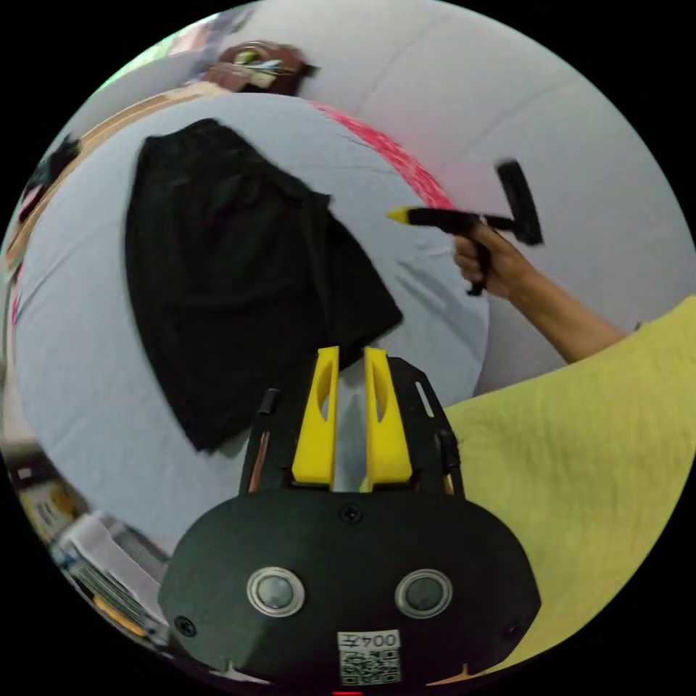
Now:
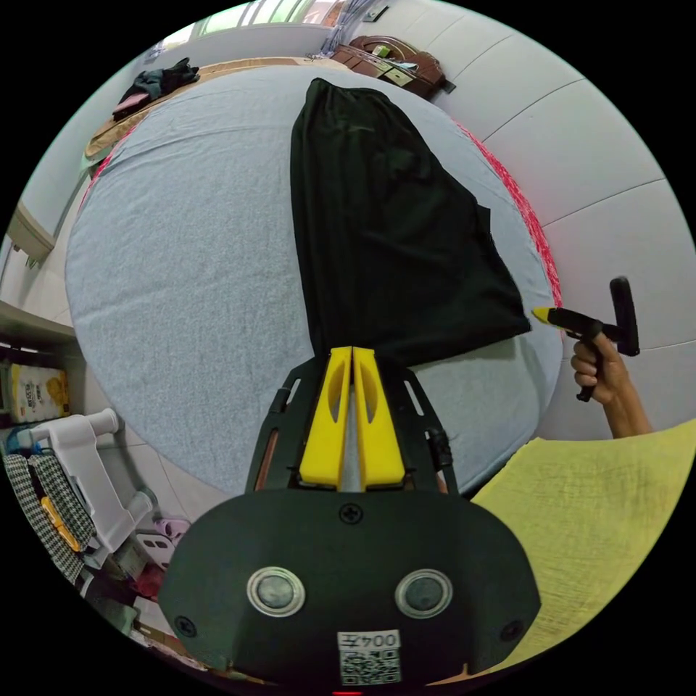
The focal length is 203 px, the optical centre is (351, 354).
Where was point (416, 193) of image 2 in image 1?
[242, 225]
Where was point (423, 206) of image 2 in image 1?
[250, 236]
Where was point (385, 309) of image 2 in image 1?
[224, 378]
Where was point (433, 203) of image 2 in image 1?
[263, 225]
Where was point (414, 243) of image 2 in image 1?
[240, 289]
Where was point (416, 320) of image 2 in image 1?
[259, 373]
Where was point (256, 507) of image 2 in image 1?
on the gripper
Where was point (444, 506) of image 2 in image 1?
on the gripper
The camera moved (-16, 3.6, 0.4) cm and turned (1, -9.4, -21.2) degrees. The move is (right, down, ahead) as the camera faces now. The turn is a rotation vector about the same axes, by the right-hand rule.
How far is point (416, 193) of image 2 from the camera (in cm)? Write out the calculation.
Match in image 1: (242, 225)
Lens distortion: too large to triangulate
Depth by eye ≈ 28.1 cm
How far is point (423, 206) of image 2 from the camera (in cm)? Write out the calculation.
Match in image 1: (250, 236)
Lens distortion: too large to triangulate
Depth by eye ≈ 28.1 cm
